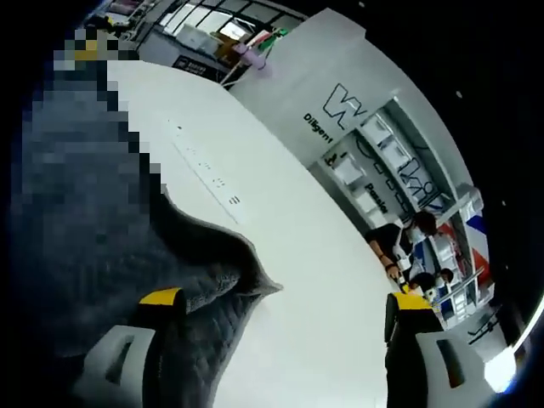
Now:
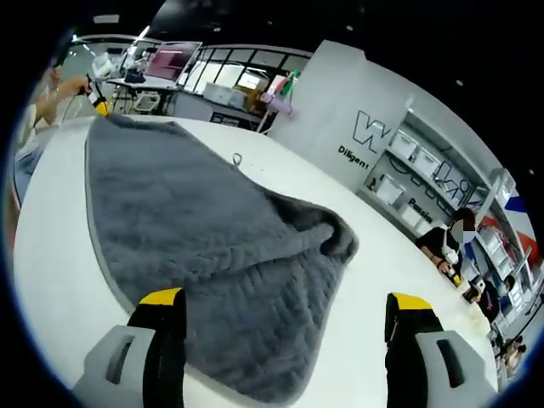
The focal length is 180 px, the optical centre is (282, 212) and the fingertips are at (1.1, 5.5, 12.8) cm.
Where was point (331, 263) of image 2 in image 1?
[224, 318]
